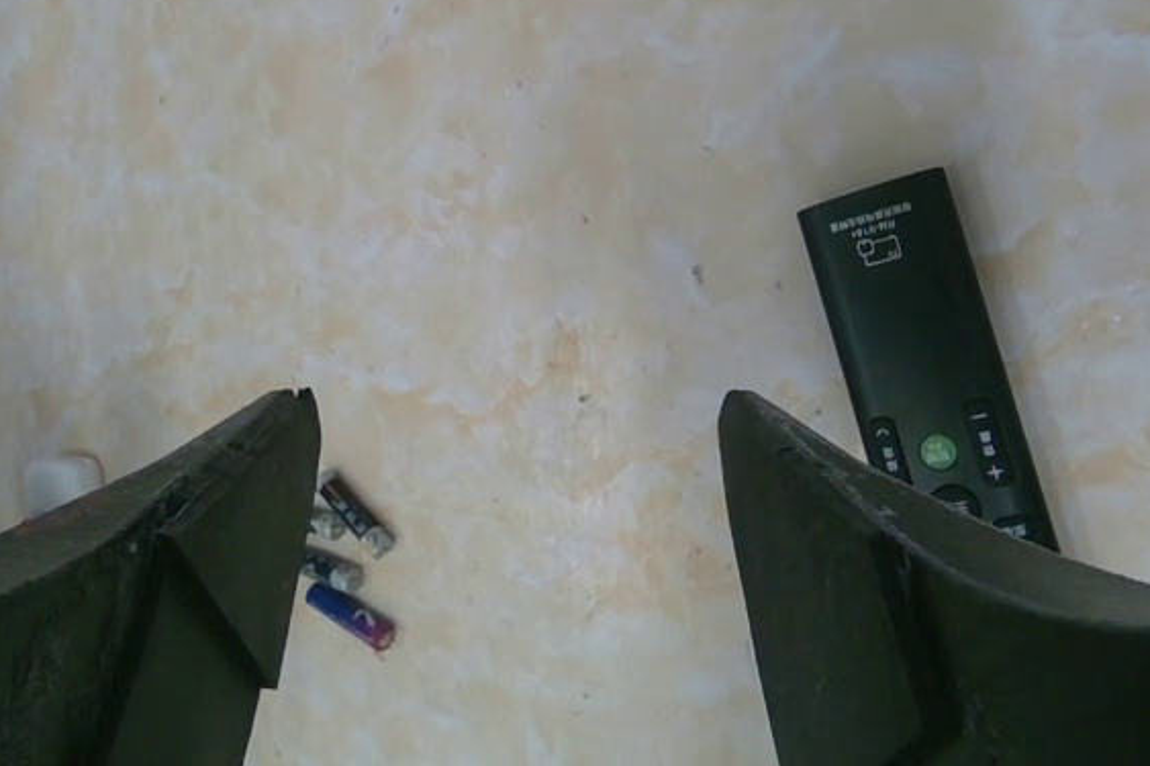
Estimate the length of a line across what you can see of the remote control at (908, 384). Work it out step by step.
Actual span ≈ 3.8 cm
Endpoints: (853, 401), (999, 357)
Apparent span = √((999 - 853)² + (401 - 357)²) = 152 px
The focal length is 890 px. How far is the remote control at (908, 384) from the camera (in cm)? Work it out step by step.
Distance = focal length × actual span / apparent span = 890 × 3.8 / 152 = 22.2 cm
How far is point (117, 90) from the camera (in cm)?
44.4
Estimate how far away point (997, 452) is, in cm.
22.1
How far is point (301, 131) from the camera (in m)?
0.372
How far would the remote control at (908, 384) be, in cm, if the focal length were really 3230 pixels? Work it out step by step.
Distance = focal length × actual span / apparent span = 3230 × 3.8 / 152 = 80.8 cm
